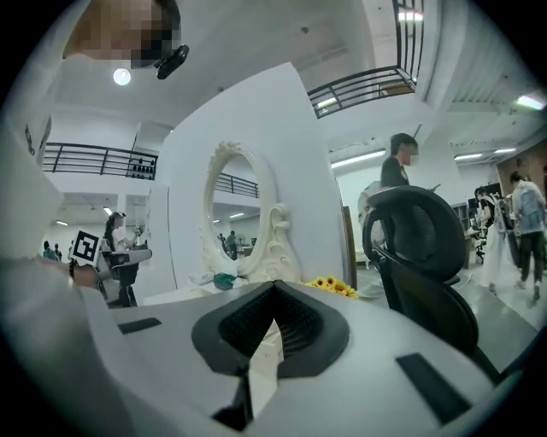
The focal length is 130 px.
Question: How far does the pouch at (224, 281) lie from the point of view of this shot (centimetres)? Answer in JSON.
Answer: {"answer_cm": 50.1}

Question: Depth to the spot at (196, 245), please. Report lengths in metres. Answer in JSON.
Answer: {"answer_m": 0.995}

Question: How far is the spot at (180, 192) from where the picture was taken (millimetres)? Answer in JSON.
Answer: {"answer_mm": 1219}

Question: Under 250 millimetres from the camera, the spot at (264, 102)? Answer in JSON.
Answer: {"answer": false}

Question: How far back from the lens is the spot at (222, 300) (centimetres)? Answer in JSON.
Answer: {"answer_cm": 7.3}

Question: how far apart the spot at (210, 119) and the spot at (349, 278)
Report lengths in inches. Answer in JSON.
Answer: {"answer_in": 55.3}

